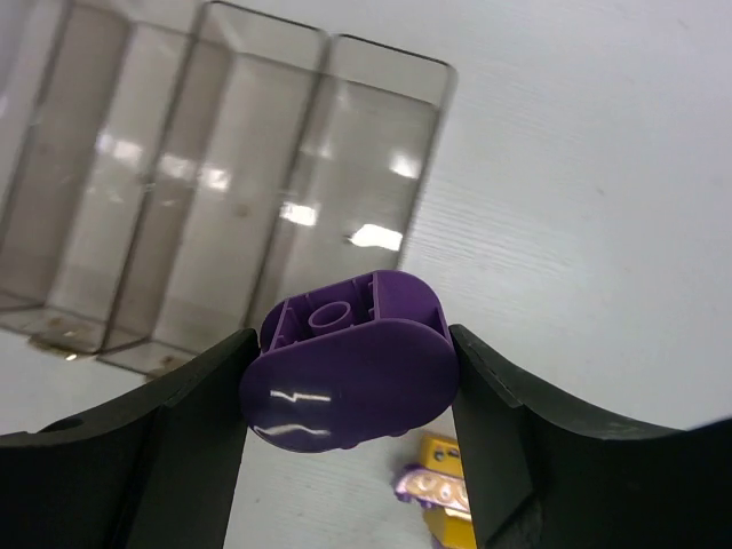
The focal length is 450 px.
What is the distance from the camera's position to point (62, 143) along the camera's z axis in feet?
1.07

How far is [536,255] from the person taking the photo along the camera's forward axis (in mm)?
326

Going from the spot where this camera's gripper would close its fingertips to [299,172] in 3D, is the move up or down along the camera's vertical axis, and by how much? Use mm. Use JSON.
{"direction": "up", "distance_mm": 95}

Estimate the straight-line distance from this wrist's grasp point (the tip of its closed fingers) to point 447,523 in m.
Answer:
0.19

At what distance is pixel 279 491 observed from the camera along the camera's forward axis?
1.073 ft

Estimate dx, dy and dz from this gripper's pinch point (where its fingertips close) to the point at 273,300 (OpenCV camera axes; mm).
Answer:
(-63, -3, 177)

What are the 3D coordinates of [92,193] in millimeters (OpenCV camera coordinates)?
(-201, -61, 327)

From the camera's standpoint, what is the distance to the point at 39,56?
0.33m

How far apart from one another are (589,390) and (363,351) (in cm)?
26.6

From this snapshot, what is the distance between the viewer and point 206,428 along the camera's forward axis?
100mm

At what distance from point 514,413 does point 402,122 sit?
0.28 meters

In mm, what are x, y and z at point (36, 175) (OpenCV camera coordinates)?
(-244, -75, 327)

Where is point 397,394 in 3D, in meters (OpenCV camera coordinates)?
(0.008, 0.032, 0.123)

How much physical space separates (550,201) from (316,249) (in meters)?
0.17

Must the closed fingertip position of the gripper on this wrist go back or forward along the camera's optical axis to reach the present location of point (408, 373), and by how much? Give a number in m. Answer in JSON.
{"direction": "back", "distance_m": 0.027}

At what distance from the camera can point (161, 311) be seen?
0.33m

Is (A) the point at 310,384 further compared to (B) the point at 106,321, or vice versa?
(B) the point at 106,321

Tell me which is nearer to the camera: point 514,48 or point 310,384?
point 310,384

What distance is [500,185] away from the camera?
1.069 ft

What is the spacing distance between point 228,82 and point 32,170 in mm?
158

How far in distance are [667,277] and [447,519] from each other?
0.756 feet

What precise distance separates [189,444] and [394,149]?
0.894 ft

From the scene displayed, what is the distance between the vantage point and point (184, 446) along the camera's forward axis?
8.8 cm

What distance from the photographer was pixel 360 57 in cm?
28.1
